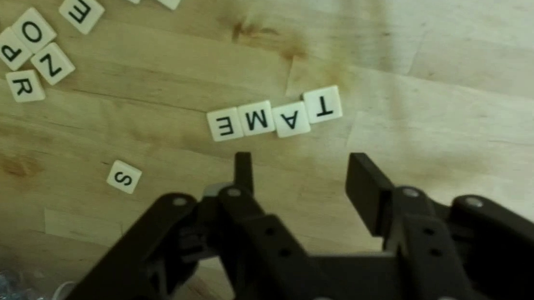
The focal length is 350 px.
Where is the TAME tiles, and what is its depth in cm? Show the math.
Pixel: (278, 116)
Endpoints: (211, 132), (341, 104)
Span in pixels = sqrt((341 - 211)**2 + (132 - 104)**2) = 133 px
Actual span ~ 7.6 cm
Depth = focal length * actual span / span in pixels = 350 * 7.6 / 133 = 20.0 cm
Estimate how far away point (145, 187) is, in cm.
23.8
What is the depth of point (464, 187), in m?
0.210
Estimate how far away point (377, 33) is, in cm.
17.9
